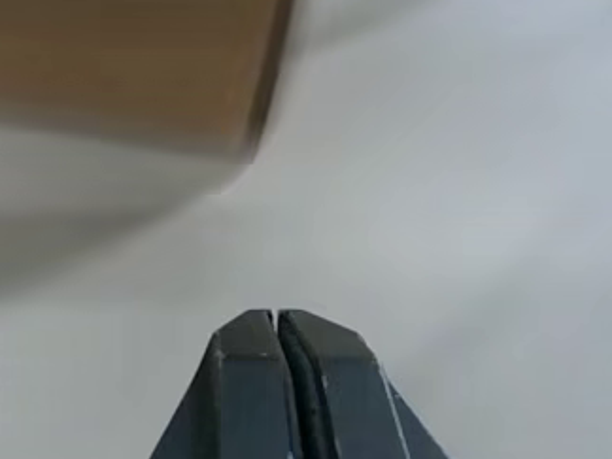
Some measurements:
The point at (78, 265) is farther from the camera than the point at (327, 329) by 0.050 m.
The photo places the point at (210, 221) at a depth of 0.142 m.
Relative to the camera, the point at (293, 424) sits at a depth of 0.069 m.
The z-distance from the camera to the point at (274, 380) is 0.071 m.
